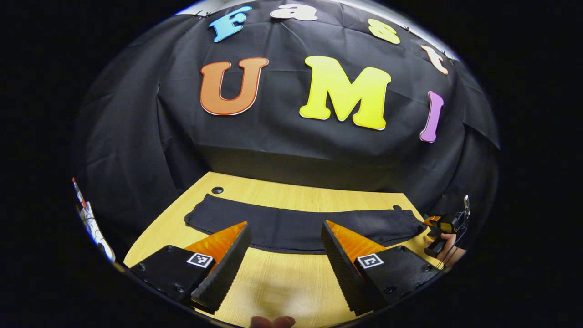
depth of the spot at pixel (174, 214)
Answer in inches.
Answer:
7.4
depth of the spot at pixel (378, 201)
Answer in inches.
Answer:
12.9
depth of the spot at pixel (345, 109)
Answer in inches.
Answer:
10.1
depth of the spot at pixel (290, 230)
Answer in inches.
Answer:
8.4
